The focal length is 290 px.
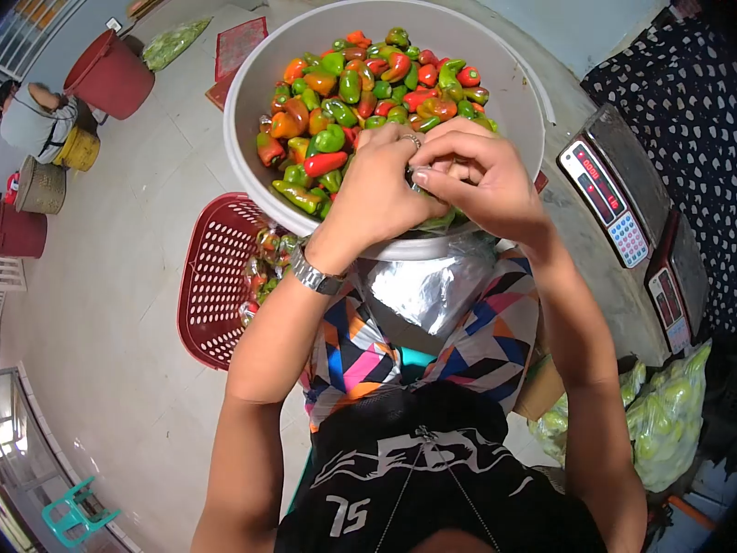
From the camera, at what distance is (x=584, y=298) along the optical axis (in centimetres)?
22.7

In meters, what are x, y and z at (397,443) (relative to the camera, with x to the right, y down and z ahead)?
(0.037, 0.202, 0.301)

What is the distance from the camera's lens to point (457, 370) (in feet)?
1.58

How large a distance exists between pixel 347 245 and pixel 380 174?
2.80 inches

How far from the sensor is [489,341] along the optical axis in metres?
0.47

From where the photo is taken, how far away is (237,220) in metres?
0.74

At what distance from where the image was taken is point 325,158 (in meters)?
0.42

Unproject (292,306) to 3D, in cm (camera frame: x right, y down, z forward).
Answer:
(-7.3, 2.9, 26.8)

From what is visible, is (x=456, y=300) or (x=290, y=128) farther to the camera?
(x=456, y=300)

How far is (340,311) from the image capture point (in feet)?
1.62

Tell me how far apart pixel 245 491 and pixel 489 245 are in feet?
1.80

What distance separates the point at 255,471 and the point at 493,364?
407 mm

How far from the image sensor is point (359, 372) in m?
0.47

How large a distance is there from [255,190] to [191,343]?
0.47 m

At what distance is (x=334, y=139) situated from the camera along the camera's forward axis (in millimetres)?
409

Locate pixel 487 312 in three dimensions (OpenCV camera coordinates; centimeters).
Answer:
(22.3, 6.8, 50.0)

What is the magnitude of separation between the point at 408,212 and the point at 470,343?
1.114 ft

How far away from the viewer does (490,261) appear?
1.730 feet

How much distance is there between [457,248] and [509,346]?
0.21 m
